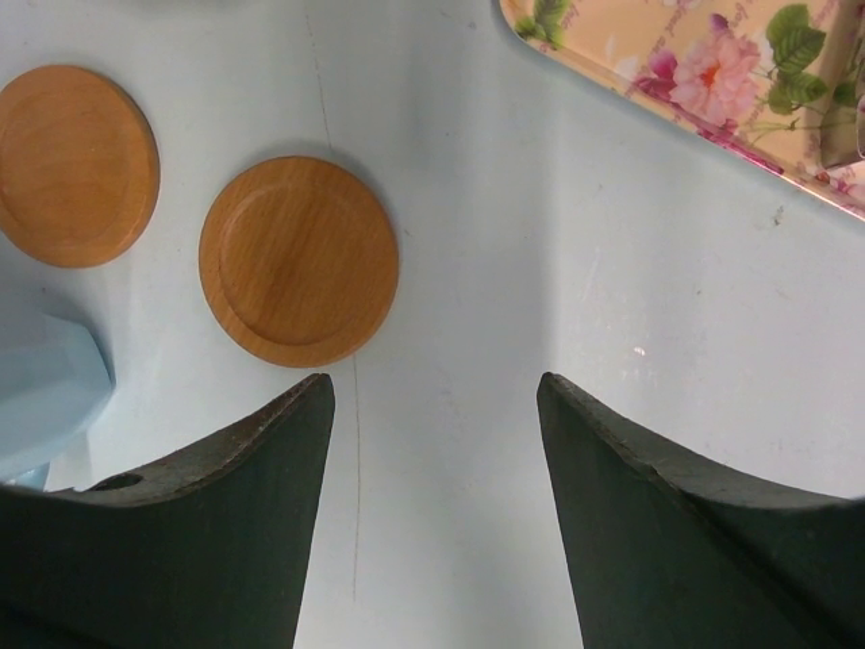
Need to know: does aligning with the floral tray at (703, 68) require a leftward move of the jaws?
No.
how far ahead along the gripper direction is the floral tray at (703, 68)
Approximately 11.4 centimetres.
